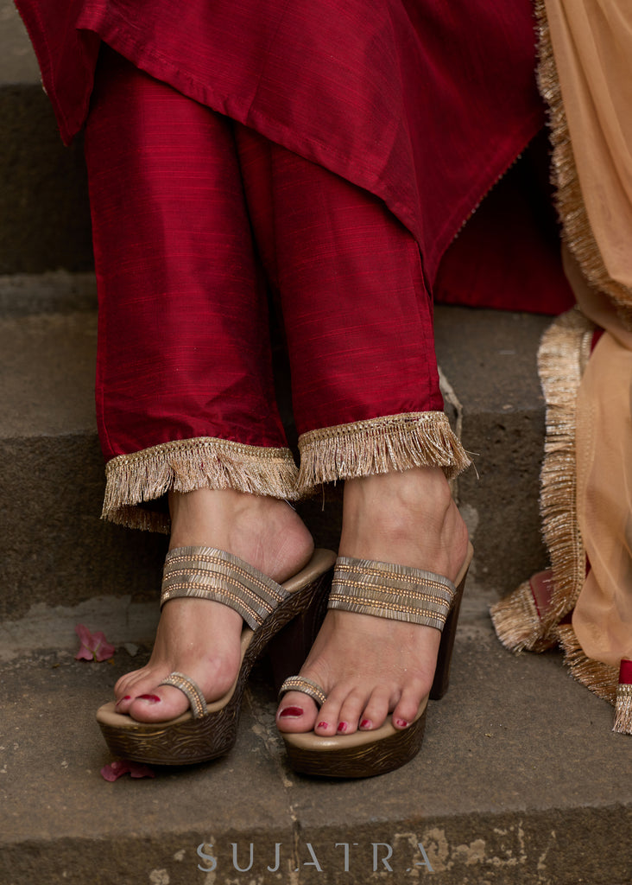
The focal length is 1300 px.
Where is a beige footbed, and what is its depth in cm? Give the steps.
Position in the image: (247, 636)
Edges: (112, 727), (335, 558)
Span in pixels = √((335 − 112)² + (727 − 558)²) = 280 px
Actual span ≈ 18.8 cm
Distance from the camera = focal length × actual span / span in pixels = 1300 × 18.8 / 280 = 87.3 cm
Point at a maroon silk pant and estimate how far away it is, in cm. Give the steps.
Position in the image: (217, 315)
Edges: (104, 46), (347, 474)
Span in pixels = √((347 − 104)² + (474 − 46)²) = 492 px
Actual span ≈ 32.6 cm
Distance from the camera = focal length × actual span / span in pixels = 1300 × 32.6 / 492 = 86.1 cm
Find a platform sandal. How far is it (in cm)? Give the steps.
Position in the image: (255, 635)
Edges: (146, 761), (316, 550)
Span in pixels = √((316 − 146)² + (761 − 550)²) = 271 px
Actual span ≈ 17.5 cm
Distance from the camera = focal length × actual span / span in pixels = 1300 × 17.5 / 271 = 83.9 cm
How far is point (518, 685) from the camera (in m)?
0.92
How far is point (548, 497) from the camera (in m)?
0.98
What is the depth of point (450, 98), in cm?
98.0
